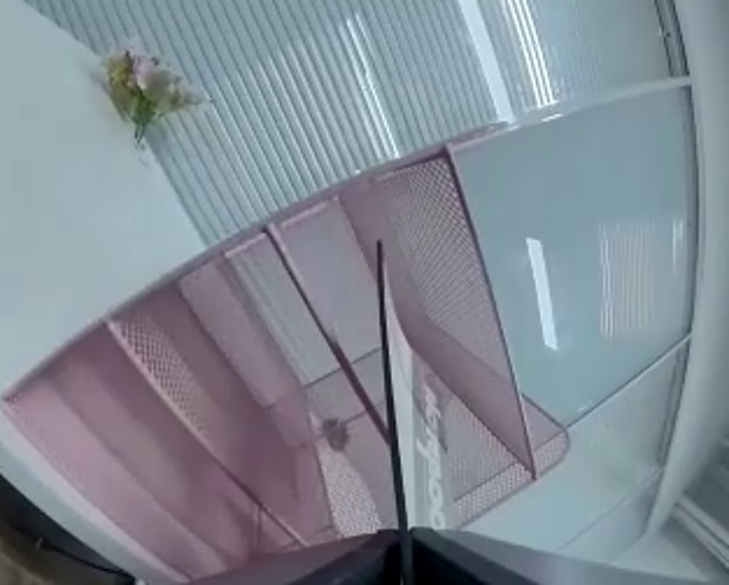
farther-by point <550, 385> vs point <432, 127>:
300 millimeters
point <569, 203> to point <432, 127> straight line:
440 millimeters
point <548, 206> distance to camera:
851 millimeters
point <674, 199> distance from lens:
949 millimeters
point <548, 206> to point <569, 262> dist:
186 millimeters
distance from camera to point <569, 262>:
916 millimeters
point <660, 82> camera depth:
813 millimeters
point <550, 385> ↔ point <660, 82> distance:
1048 millimeters
